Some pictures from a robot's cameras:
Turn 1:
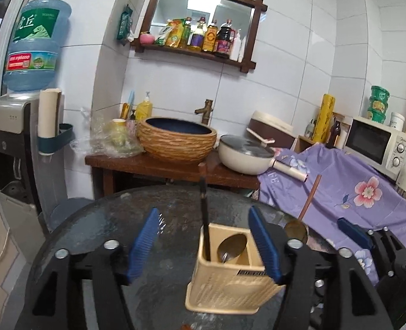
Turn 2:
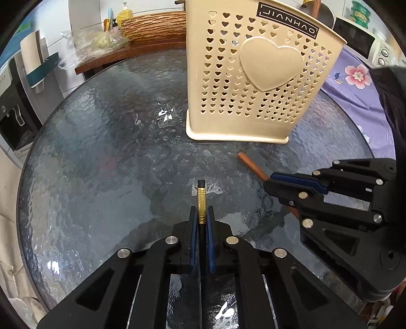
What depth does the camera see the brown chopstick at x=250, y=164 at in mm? 156
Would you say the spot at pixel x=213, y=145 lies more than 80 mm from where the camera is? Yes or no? Yes.
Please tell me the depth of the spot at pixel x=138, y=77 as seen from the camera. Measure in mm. 261
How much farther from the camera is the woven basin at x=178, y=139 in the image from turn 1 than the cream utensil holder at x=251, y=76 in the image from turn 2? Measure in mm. 616
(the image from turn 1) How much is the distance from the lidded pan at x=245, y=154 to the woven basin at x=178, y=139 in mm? 288
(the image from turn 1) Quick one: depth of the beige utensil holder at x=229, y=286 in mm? 195
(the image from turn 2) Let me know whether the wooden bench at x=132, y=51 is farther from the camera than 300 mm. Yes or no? Yes.
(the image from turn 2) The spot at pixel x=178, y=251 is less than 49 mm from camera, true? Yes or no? No.
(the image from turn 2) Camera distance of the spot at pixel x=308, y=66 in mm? 86
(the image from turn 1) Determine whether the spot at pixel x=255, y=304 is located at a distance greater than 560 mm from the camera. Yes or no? No.
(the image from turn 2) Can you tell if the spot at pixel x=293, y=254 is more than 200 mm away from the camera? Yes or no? No.
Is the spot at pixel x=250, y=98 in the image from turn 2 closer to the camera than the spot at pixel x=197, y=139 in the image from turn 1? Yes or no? Yes.
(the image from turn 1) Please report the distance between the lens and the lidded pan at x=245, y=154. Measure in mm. 764
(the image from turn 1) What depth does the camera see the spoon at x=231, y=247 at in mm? 246
